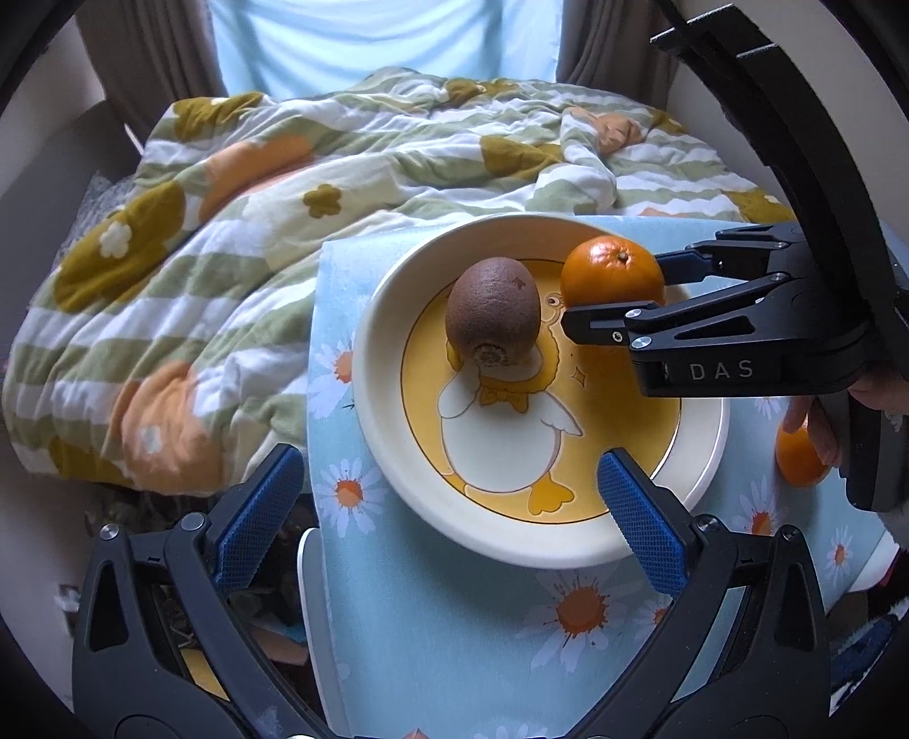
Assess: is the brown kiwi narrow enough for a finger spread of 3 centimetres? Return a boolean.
False

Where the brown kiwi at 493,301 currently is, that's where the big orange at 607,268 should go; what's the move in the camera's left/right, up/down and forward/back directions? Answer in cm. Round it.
left 6; down 2; forward 1

